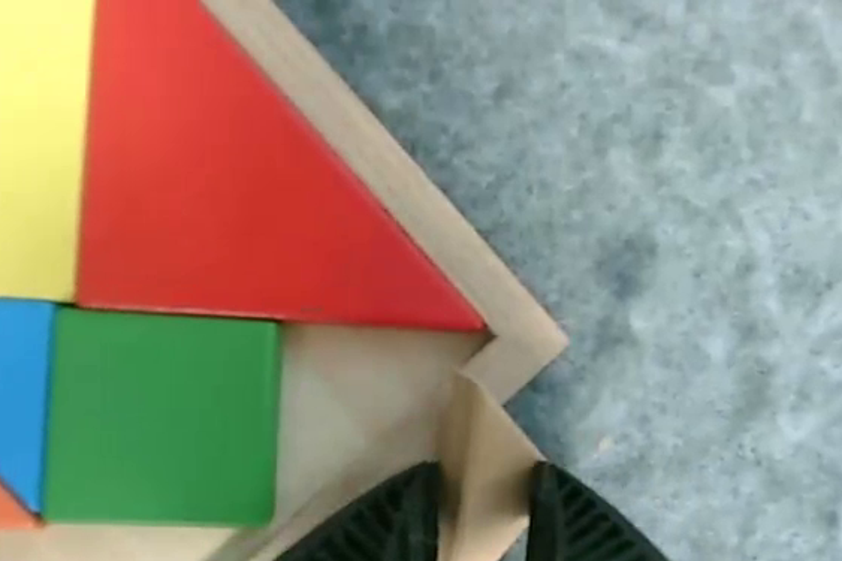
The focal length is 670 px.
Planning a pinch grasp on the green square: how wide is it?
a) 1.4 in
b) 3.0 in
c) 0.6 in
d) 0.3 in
a
